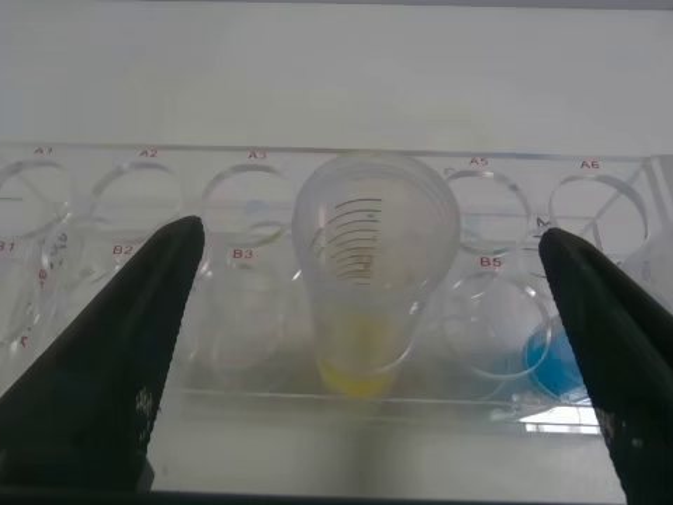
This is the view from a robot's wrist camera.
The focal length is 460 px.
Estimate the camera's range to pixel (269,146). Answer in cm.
approximately 24.8cm
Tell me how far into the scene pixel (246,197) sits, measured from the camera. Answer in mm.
approximately 185mm
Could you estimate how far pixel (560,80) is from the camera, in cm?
approximately 26.6cm
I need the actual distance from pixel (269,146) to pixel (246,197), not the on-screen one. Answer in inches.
approximately 2.8in
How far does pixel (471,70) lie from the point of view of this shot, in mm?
approximately 270mm
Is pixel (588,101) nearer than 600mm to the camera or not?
yep
